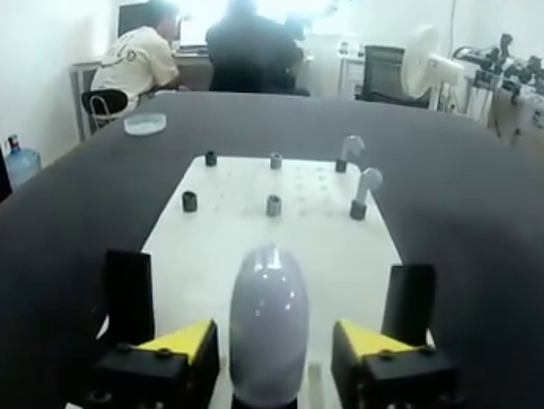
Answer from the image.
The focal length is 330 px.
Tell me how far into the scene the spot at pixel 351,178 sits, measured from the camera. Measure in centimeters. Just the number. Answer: 29.2
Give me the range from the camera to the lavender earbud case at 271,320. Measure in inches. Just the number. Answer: 3.1
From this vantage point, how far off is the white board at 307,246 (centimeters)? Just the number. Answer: 20.3
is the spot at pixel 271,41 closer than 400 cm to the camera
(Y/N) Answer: Y
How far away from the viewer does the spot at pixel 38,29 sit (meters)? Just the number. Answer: 1.503
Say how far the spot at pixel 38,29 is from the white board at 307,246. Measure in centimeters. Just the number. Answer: 230.3
